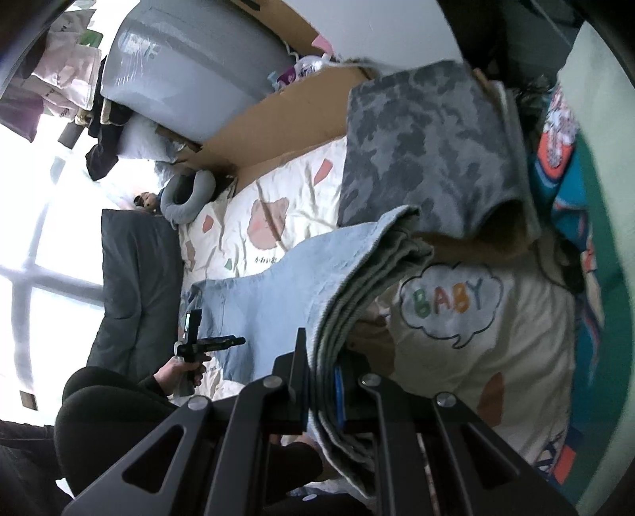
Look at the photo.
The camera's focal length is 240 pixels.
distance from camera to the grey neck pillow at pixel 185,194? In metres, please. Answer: Maybe 0.982 m.
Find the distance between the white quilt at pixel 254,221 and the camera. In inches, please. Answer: Somewhere near 30.9 in.
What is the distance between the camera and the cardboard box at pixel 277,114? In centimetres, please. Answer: Looks like 60.6 cm.
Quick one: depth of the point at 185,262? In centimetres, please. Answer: Approximately 104.6 cm.
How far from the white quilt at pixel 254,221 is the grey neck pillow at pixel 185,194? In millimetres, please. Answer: They're about 487 mm apart.
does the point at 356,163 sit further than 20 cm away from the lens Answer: Yes.
